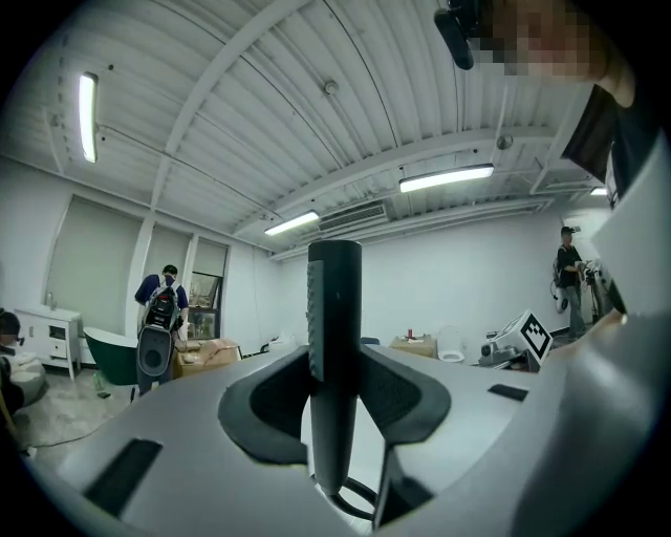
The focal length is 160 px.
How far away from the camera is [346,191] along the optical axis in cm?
221.5

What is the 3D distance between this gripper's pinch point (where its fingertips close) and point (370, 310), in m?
3.003

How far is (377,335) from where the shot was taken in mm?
2750

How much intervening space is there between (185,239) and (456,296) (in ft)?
16.754

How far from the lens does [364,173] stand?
1.657 m

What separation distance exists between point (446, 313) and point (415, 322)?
543 millimetres

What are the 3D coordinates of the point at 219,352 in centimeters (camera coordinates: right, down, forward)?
(-142.7, 107.9, 164.9)

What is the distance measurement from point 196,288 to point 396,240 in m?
4.144

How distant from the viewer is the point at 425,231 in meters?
2.649

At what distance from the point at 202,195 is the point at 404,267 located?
3.700 metres

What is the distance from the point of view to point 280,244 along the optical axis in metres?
3.969

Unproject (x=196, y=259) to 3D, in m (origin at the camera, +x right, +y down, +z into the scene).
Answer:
(-2.711, -0.205, 2.633)

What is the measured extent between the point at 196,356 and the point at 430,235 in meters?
4.249

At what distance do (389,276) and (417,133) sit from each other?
2279 mm

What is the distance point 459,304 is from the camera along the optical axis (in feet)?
7.079

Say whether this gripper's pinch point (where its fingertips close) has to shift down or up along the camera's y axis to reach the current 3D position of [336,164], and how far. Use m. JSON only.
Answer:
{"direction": "up", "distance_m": 1.359}

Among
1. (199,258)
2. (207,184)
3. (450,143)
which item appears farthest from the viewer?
(199,258)

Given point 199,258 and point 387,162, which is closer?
point 387,162

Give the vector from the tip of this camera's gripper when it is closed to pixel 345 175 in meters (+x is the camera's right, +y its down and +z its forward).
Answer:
(0.177, -1.196, 1.629)

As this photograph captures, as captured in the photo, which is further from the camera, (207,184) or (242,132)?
(207,184)

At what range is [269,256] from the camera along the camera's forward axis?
3973 mm

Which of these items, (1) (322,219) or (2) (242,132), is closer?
(2) (242,132)

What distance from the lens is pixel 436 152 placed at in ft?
4.108

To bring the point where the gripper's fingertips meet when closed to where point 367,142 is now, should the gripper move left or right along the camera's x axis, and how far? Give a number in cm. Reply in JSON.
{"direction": "right", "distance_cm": 39.7}

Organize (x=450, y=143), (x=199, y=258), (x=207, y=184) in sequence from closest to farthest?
1. (x=450, y=143)
2. (x=207, y=184)
3. (x=199, y=258)

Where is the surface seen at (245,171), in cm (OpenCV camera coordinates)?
(-110.6, -129.2, 172.6)

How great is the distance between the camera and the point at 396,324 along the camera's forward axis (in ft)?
8.609
